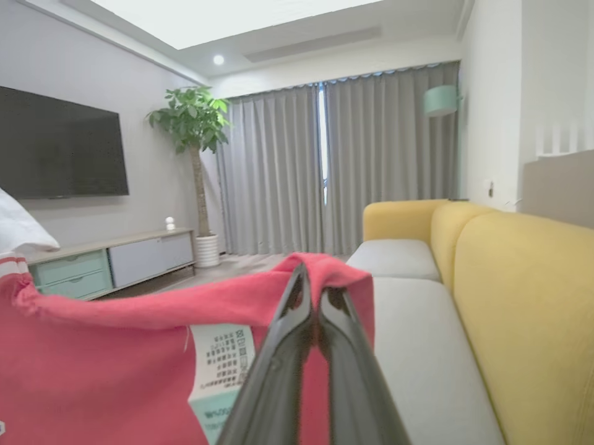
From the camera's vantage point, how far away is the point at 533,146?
1379mm

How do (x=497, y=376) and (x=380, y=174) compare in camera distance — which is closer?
(x=497, y=376)

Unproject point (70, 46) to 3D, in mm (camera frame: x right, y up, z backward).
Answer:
(-1734, 1355, -2453)

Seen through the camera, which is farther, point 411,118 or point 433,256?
point 411,118

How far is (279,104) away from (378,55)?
1232mm

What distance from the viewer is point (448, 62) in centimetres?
308.5

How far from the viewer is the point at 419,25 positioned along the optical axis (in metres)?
2.956

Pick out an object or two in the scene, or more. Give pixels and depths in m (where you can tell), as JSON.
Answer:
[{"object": "low cabinet", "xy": [114, 265], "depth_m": 2.322}, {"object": "garment", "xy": [103, 371]}, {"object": "potted plant", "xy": [195, 123], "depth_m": 3.253}, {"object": "wall TV", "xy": [28, 142], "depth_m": 2.093}]

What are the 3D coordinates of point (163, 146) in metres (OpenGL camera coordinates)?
(-1.380, 0.782, -3.297)

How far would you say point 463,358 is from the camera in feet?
2.425

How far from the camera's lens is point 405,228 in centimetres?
256.2

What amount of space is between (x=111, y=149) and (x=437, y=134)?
10.168 feet

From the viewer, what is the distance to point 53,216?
2.244 meters

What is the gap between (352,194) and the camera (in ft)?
11.775

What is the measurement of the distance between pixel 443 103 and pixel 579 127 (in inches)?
60.97

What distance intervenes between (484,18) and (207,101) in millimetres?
2537

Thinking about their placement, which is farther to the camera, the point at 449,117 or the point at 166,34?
the point at 449,117

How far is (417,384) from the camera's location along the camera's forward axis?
632 millimetres
